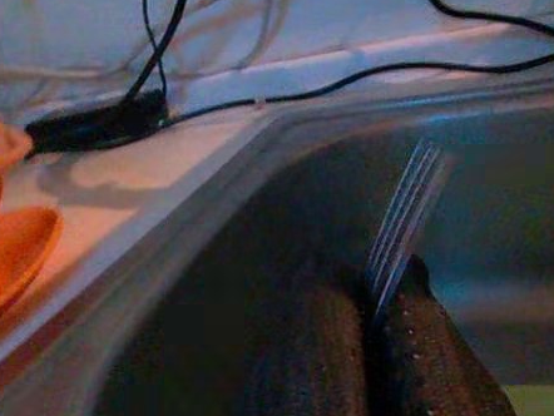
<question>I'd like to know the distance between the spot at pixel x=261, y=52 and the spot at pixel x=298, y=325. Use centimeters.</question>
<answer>43.6 cm.</answer>
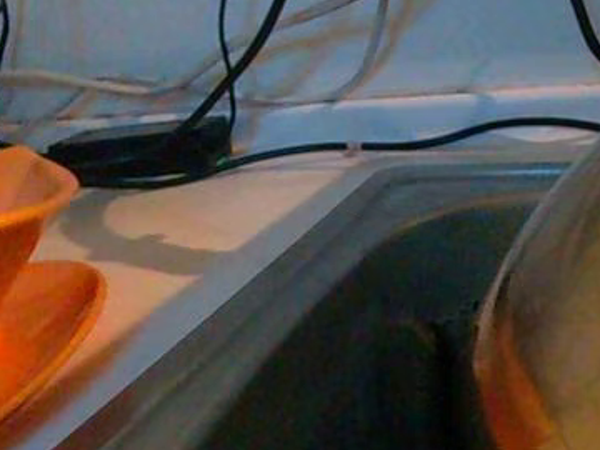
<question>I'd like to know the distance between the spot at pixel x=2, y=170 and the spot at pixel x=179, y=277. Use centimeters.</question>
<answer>9.3 cm.</answer>
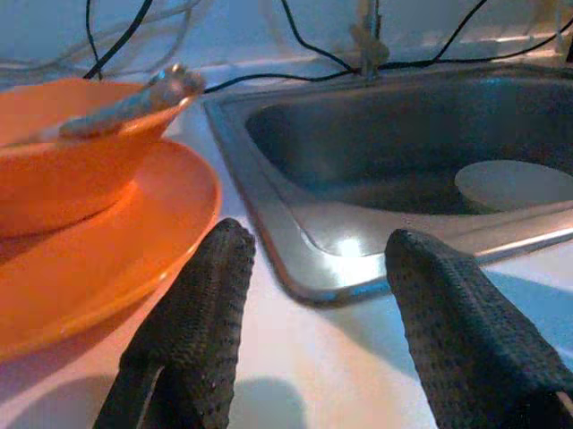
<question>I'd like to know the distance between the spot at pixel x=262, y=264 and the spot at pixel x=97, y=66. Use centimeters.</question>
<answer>41.8 cm.</answer>
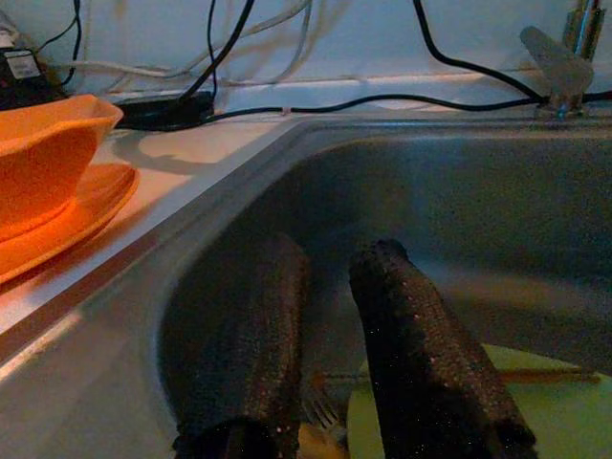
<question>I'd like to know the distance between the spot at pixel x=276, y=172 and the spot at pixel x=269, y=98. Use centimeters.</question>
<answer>20.2 cm.</answer>
